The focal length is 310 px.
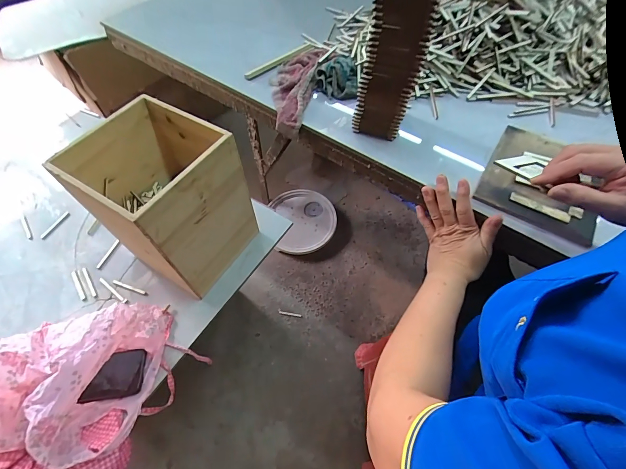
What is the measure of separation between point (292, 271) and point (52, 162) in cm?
81.8

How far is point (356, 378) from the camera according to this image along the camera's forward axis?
967 millimetres

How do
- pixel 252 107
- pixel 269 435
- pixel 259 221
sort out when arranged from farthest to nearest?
pixel 269 435
pixel 259 221
pixel 252 107

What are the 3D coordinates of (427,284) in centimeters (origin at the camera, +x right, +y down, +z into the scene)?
(16.3, 7.1, 44.1)

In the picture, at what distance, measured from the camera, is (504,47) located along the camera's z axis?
1.914 ft

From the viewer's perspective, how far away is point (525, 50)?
60.6cm

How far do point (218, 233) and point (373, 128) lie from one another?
33.9 cm

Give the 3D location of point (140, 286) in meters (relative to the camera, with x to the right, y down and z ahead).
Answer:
(-0.363, 0.109, 0.650)

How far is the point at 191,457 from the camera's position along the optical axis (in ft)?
2.858

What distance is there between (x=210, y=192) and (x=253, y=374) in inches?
27.07

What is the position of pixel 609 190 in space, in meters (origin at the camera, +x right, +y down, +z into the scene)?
(0.302, -0.045, 0.316)

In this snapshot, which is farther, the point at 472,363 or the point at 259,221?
the point at 259,221

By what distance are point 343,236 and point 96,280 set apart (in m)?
0.828

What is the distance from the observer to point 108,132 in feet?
1.676

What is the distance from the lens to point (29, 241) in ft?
2.355

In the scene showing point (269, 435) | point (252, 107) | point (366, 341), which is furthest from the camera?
point (366, 341)

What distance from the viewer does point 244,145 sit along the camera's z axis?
4.522 ft

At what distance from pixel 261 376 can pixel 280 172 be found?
2.781 feet

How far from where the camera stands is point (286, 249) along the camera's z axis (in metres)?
1.184

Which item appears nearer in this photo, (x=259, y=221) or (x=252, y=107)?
(x=252, y=107)

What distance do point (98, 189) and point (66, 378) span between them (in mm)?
299

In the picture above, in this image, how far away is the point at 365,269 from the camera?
1169 mm

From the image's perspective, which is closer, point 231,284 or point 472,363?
point 472,363
